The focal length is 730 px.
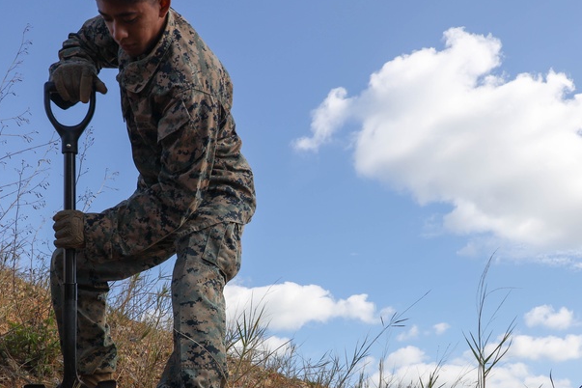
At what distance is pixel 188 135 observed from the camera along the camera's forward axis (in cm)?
302

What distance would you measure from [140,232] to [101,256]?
25 centimetres

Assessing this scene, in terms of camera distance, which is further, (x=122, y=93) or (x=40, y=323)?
(x=40, y=323)

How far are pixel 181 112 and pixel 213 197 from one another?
1.38ft

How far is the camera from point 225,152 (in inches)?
131

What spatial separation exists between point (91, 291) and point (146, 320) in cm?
153

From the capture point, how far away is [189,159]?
120 inches

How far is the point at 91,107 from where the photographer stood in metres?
3.41

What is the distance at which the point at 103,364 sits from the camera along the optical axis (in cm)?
341

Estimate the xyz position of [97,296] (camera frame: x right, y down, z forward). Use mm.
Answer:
(-892, 474, 3347)

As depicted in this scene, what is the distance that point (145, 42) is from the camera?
3.15 metres

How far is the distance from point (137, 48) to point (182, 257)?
913 millimetres

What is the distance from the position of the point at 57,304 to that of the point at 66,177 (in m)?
0.58

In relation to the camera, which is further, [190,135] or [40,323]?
[40,323]

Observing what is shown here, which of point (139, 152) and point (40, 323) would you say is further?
point (40, 323)

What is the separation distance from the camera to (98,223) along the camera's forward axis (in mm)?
3156

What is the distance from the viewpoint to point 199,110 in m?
3.05

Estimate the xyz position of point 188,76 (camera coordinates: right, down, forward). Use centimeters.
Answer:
(-43, -49, 310)

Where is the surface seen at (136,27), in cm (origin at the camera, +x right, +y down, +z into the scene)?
(-65, -69, 310)

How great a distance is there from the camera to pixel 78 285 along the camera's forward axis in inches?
130

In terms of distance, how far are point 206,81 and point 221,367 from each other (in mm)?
1203
